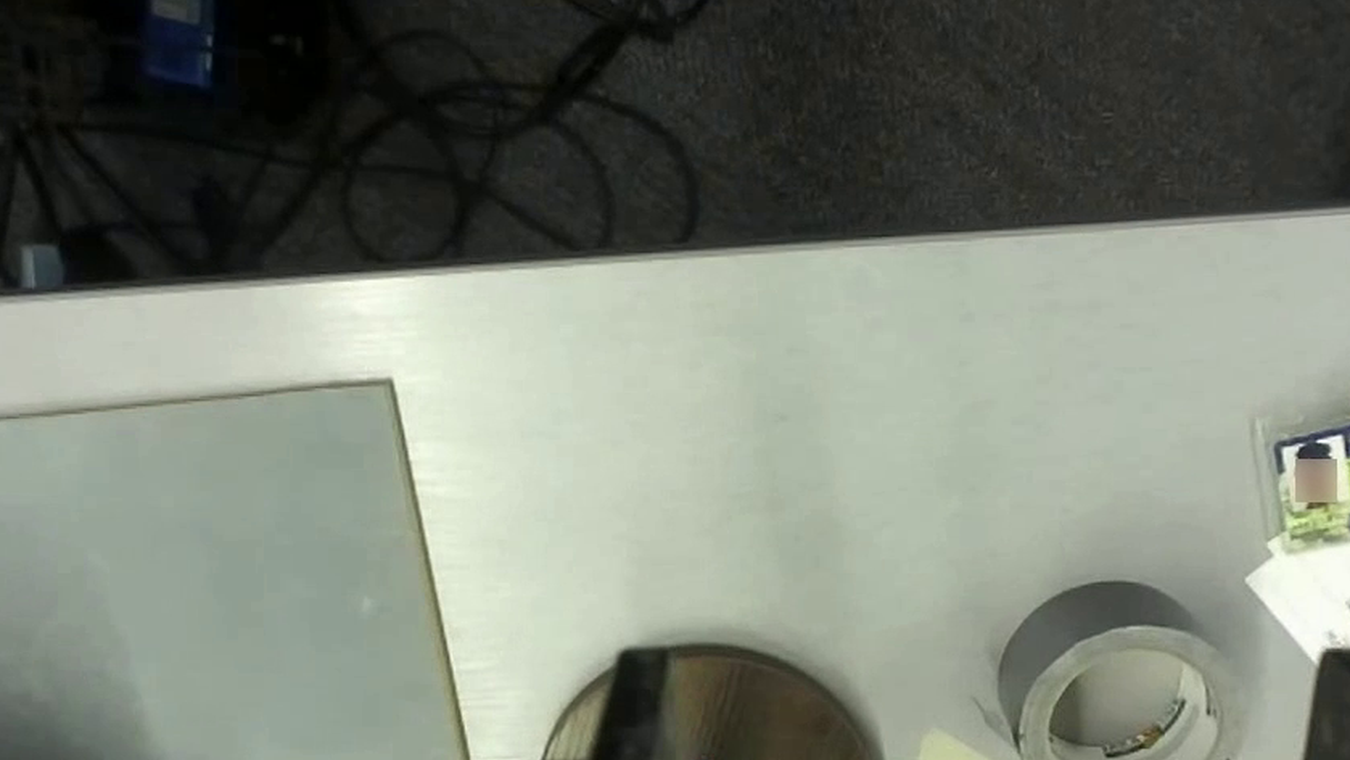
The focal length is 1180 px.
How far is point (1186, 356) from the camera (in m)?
0.511
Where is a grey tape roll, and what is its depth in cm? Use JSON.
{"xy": [1114, 681], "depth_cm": 56.6}
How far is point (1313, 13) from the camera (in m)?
1.139
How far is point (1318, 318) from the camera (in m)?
0.505
